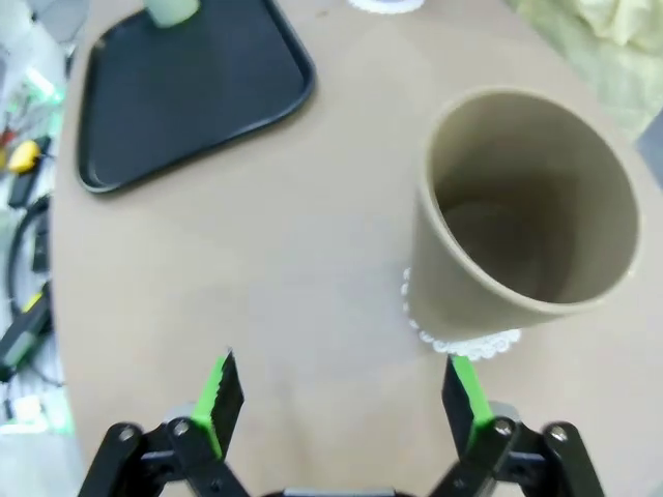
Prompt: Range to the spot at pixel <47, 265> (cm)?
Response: 45 centimetres

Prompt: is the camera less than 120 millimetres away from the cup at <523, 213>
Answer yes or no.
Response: no

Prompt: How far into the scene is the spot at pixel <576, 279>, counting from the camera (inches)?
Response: 5 inches

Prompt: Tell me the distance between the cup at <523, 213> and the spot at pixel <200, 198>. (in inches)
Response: 10 inches

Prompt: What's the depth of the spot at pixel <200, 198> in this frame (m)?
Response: 0.30 metres

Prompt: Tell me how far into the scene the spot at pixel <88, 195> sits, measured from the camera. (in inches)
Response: 13 inches

